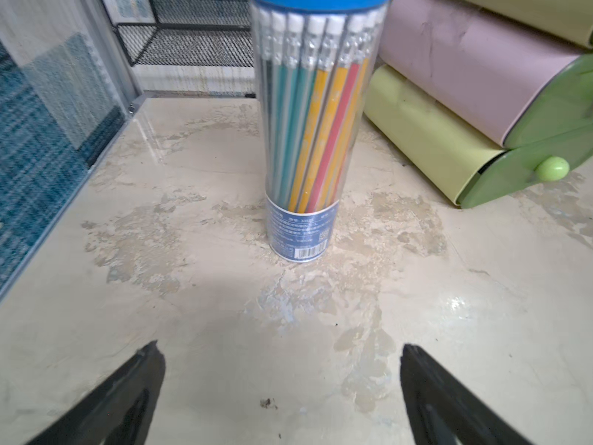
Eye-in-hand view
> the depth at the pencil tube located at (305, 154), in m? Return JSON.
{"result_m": 0.156}
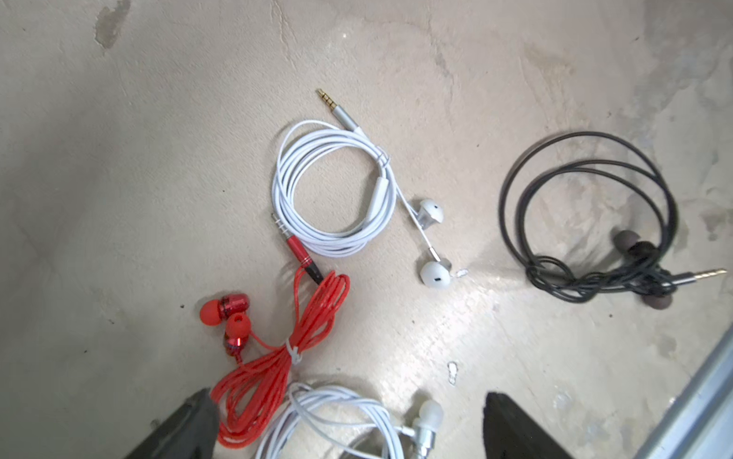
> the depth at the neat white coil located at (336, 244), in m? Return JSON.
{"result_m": 0.162}
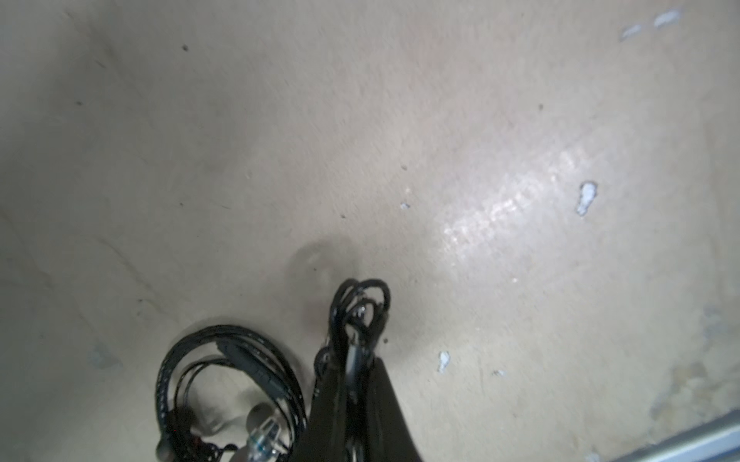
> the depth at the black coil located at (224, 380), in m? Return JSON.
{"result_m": 0.121}
